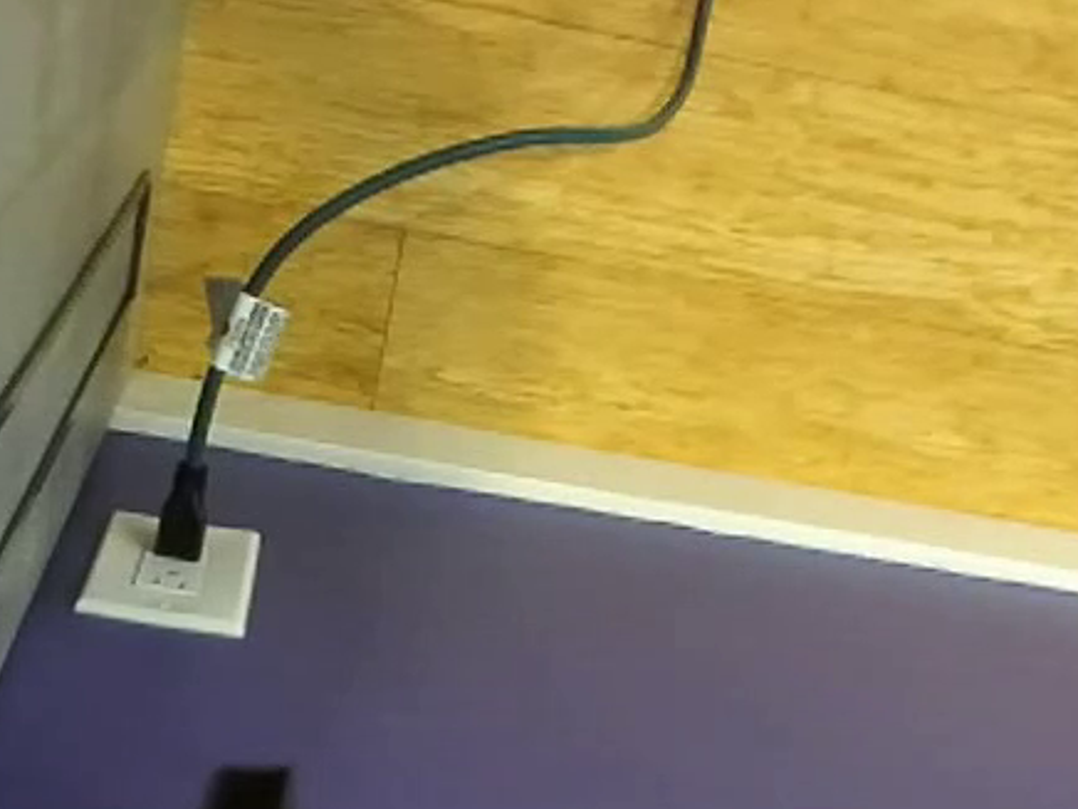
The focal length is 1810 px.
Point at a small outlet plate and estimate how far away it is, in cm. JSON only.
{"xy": [169, 594], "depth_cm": 87.2}
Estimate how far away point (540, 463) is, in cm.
114.2
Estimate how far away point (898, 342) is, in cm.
116.6
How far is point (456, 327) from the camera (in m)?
1.139
